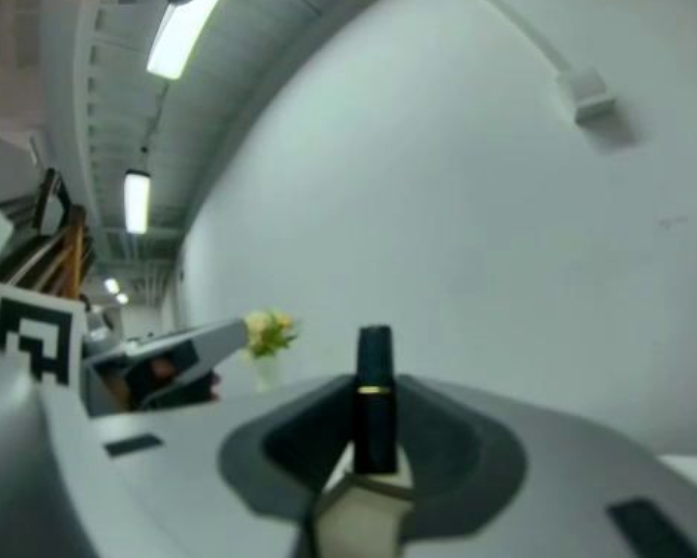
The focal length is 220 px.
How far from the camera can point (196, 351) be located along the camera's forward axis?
14.0 cm

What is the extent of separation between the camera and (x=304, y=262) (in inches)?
29.75

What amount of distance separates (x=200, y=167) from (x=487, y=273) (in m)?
2.693

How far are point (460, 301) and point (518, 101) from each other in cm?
43.1

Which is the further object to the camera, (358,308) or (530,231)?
(358,308)

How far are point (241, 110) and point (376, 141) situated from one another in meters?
1.551

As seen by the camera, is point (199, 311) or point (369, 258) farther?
point (199, 311)

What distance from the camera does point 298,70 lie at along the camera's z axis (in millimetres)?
849

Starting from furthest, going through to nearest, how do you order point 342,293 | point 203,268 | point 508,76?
point 203,268, point 342,293, point 508,76

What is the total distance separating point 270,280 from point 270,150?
633 mm

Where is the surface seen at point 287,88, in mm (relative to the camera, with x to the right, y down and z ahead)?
(-332, -958, 900)

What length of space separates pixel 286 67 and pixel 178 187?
206.3cm

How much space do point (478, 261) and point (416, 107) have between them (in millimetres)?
410

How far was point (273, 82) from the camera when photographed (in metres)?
1.039

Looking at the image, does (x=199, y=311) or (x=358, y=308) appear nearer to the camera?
(x=358, y=308)

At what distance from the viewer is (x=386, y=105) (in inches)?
19.95

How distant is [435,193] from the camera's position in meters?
0.432

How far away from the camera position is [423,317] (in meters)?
0.462

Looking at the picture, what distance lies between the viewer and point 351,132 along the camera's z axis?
59.8cm

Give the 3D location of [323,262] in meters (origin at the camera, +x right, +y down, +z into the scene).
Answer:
(-0.078, -0.050, 0.687)

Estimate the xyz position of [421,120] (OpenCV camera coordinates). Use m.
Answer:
(0.168, -0.381, 0.443)

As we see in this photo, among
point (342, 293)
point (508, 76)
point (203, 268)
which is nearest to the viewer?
point (508, 76)

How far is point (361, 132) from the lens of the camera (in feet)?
1.870
